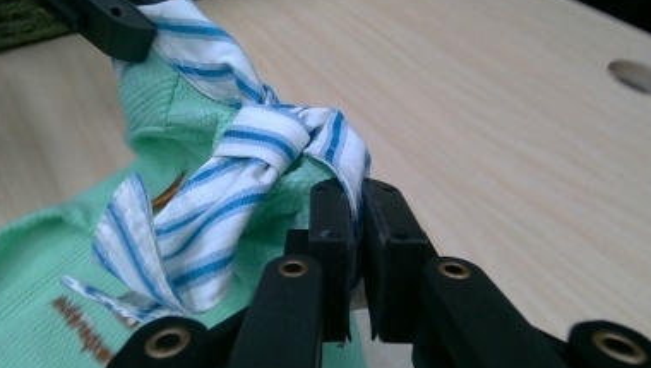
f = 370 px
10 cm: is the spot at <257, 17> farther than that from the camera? yep
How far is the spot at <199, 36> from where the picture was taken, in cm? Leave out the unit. 11.0
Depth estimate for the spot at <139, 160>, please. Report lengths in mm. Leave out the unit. 205
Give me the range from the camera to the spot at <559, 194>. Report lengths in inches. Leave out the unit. 8.7
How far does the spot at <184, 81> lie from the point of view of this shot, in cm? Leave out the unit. 13.3
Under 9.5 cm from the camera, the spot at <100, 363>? nope
